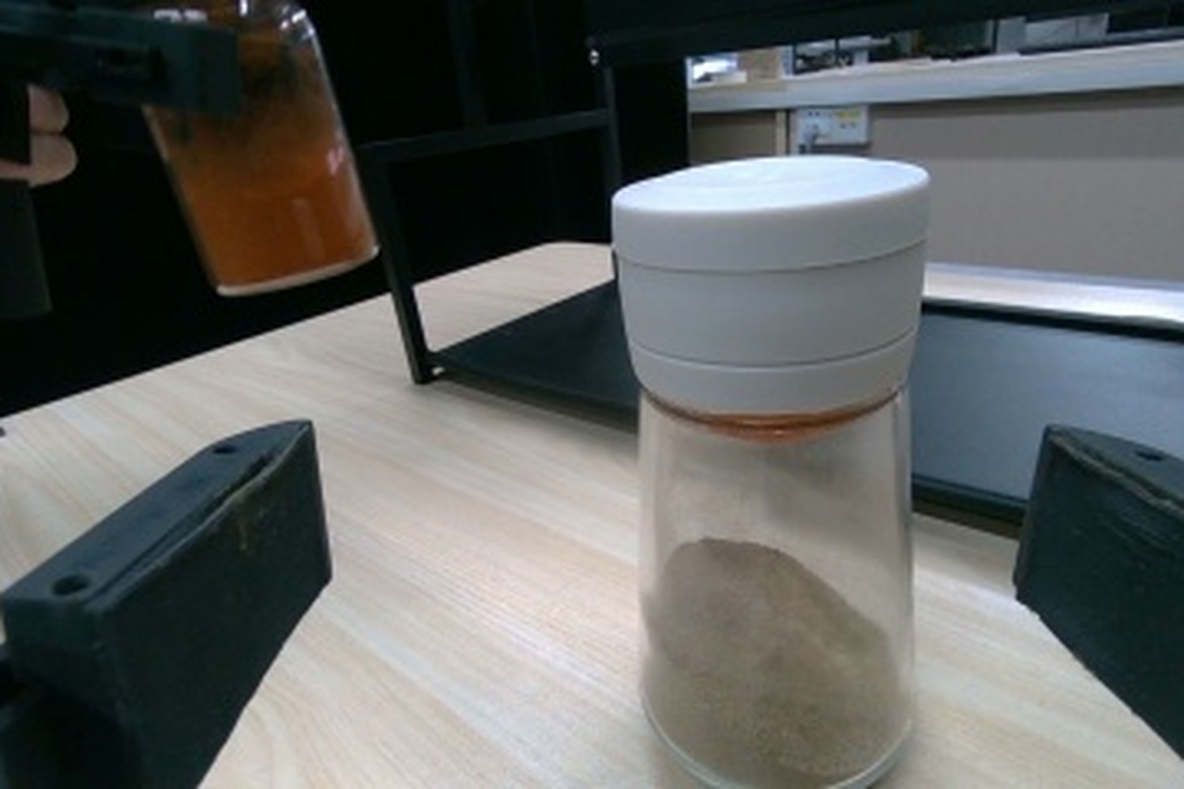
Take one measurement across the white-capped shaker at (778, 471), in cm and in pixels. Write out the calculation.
Physical span ≈ 5.3 cm
Endpoints: (639, 471), (909, 471)
Span in pixels = 909 − 639 = 270 px
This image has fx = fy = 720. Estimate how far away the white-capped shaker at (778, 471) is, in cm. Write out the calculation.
Distance = focal length × physical span ÷ span in pixels = 720 × 5.3 ÷ 270 = 14.1 cm
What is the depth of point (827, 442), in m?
0.126
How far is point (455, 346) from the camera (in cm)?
43.2
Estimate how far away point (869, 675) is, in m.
0.148
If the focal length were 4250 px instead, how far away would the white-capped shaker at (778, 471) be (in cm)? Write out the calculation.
Distance = focal length × physical span ÷ span in pixels = 4250 × 5.3 ÷ 270 = 83.4 cm
